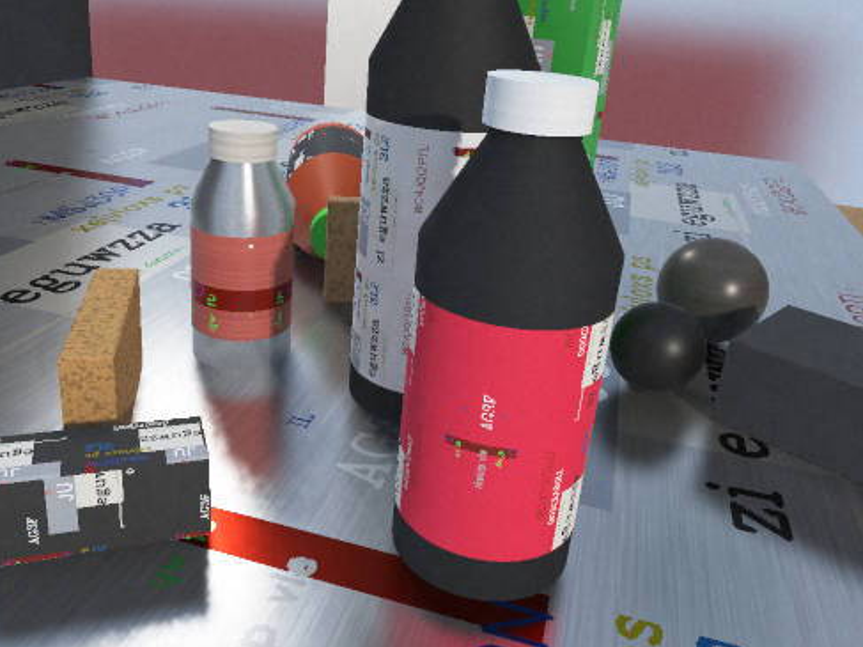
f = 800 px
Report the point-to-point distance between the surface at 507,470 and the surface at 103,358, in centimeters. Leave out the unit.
14
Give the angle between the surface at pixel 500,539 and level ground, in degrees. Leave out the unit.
90
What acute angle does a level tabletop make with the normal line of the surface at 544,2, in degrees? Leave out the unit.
0
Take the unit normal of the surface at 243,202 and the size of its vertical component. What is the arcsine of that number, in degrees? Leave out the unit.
27
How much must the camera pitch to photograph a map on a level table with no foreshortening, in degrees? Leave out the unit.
66
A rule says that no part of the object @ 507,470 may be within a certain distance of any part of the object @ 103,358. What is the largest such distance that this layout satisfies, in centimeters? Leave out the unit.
10
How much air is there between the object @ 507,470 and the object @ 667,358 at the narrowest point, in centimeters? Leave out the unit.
10
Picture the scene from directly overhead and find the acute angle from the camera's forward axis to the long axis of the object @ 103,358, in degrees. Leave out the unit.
16
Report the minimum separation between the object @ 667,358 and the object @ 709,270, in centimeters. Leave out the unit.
3
